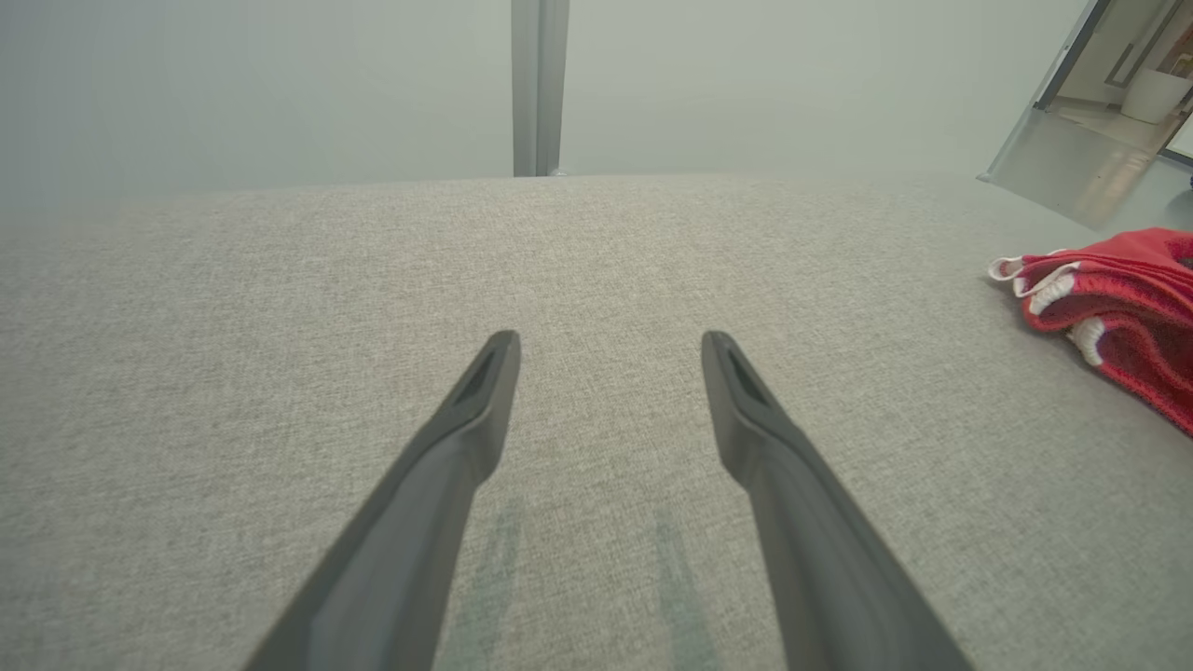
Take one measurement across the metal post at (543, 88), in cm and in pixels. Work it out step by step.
Actual size ≈ 6.8 cm
Edge pixels: (513, 88), (563, 88)
Apparent size = 563 − 513 = 50 px
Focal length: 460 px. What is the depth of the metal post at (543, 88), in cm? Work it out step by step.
Distance = focal length × actual size ÷ apparent size = 460 × 6.8 ÷ 50 = 62.6 cm
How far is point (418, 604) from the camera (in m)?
0.061
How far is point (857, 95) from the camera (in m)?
0.752
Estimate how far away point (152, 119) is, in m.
0.468
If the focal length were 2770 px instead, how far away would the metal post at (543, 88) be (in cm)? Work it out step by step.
Distance = focal length × actual size ÷ apparent size = 2770 × 6.8 ÷ 50 = 376.7 cm
